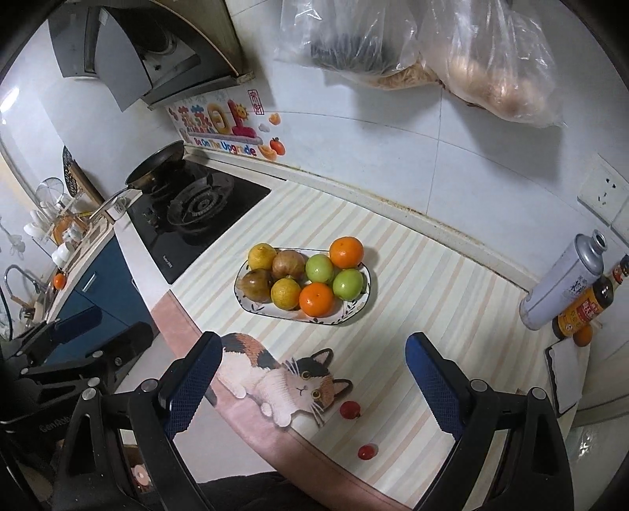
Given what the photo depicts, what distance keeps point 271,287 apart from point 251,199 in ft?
1.165

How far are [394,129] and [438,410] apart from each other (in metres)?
0.443

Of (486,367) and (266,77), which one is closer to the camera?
(486,367)

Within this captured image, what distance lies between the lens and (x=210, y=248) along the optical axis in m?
0.619

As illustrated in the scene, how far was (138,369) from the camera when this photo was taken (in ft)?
4.192

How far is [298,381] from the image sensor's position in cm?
39.1

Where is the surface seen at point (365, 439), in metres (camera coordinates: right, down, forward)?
(0.085, 0.277, 0.314)

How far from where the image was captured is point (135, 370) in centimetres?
127.5

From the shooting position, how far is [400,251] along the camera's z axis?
1.643ft

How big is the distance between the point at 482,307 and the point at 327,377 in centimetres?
32.8

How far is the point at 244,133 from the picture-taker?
685 millimetres

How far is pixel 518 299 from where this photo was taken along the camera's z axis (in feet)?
1.231

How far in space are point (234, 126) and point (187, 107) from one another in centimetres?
33.6

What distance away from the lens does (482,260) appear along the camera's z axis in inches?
16.98

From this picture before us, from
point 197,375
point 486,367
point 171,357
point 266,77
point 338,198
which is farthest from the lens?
point 171,357

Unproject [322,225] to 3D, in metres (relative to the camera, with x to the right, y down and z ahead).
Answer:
(0.023, -0.102, 0.586)

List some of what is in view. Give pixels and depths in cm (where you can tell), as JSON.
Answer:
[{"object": "grey can", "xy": [566, 279]}, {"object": "oval patterned plate", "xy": [355, 310], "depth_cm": 42.1}, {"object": "sauce bottle", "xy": [587, 307]}]

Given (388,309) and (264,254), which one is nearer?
(388,309)
